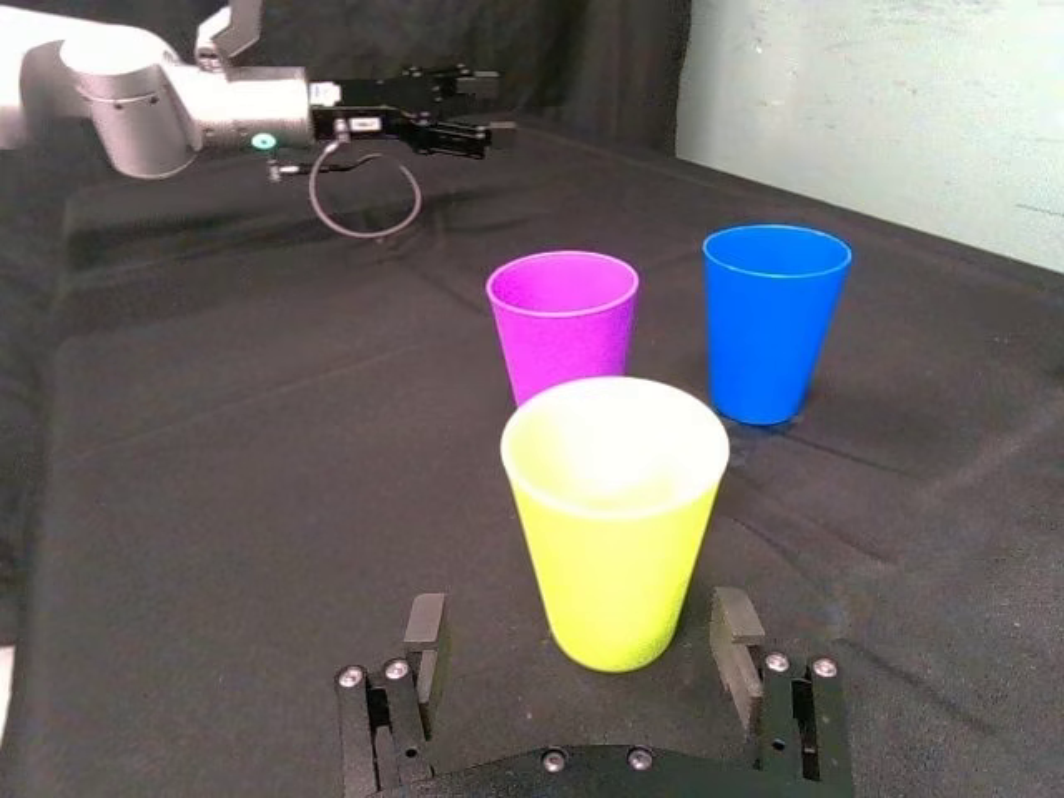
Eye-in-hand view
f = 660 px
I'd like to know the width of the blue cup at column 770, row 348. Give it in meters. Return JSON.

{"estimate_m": 0.051}

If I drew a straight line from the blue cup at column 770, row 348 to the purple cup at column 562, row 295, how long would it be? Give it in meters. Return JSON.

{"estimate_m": 0.097}

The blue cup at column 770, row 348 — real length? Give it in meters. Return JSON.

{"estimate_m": 0.096}

